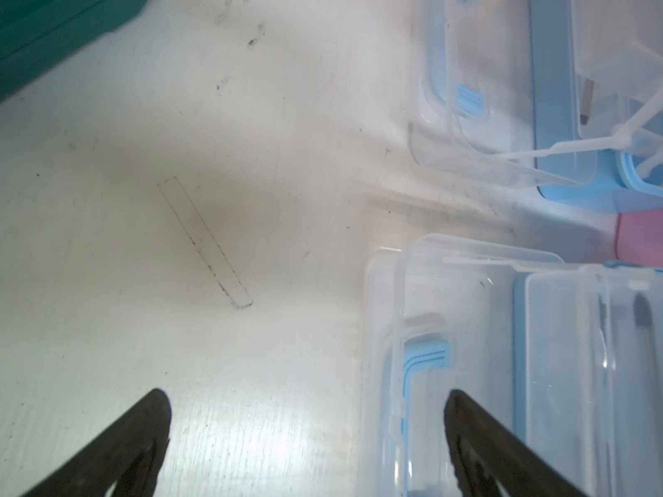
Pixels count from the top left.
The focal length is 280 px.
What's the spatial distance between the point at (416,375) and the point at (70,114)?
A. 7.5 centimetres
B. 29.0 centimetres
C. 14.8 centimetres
B

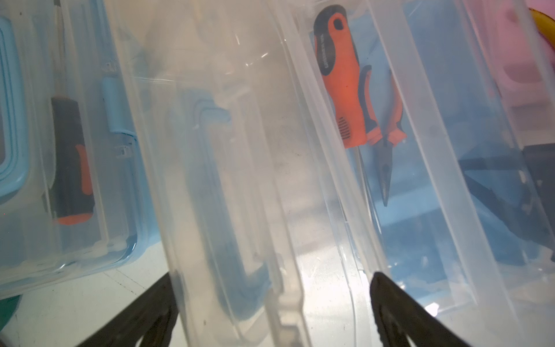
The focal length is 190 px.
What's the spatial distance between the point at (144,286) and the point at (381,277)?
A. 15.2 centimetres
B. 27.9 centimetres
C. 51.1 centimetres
B

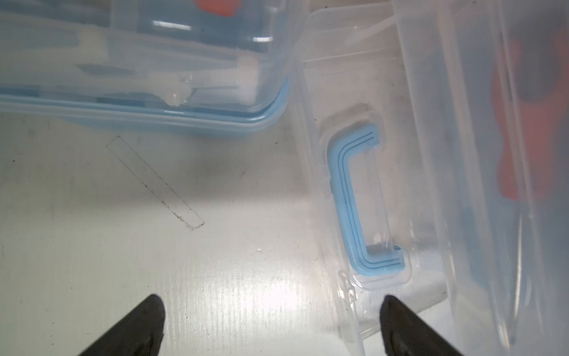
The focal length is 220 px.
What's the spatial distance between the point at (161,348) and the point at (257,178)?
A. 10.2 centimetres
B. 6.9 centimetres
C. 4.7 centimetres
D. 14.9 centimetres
D

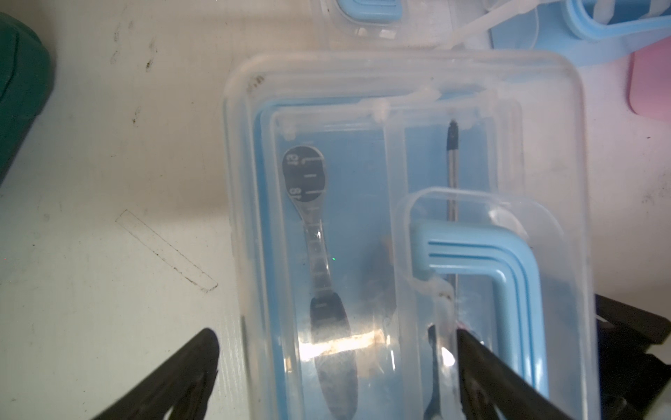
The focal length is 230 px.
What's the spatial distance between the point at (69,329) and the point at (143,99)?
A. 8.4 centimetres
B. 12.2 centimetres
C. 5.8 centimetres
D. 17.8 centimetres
D

